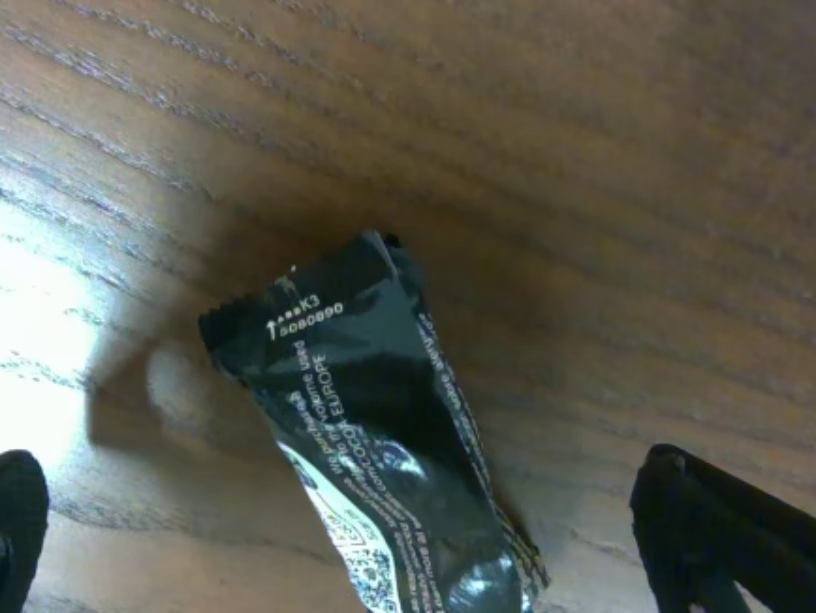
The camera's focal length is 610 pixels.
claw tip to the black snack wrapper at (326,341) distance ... 26 mm
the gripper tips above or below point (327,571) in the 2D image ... above
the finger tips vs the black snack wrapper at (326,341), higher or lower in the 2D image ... lower
